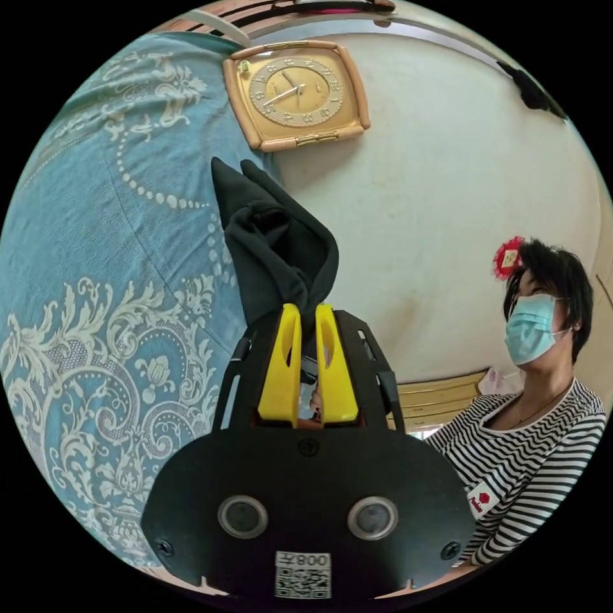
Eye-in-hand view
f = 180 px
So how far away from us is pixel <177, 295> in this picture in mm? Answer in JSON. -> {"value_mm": 260}
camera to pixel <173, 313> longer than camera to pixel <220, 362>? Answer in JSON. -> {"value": false}
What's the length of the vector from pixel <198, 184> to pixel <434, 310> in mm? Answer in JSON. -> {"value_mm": 1473}
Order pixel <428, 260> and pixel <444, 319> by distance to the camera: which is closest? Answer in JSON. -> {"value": "pixel <428, 260>"}
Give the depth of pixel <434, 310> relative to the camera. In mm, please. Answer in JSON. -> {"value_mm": 1137}
